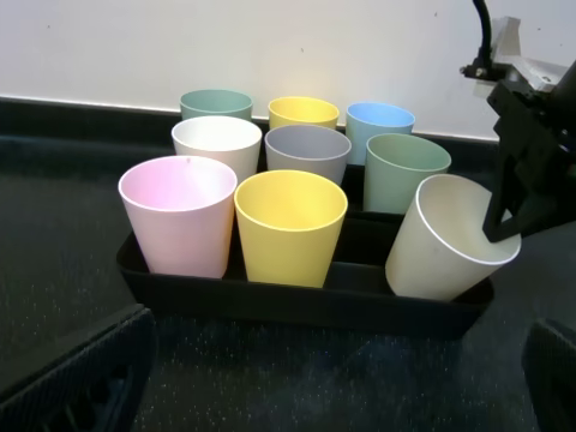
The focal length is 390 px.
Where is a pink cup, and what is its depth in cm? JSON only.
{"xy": [179, 216], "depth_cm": 24.7}
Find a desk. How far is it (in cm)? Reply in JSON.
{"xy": [27, 240], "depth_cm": 34.0}
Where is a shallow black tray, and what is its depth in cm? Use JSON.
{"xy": [303, 305], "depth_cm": 28.3}
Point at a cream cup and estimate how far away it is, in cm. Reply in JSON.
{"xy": [438, 245], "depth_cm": 25.0}
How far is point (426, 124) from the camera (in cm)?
50.8
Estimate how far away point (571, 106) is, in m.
0.190
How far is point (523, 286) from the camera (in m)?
0.368
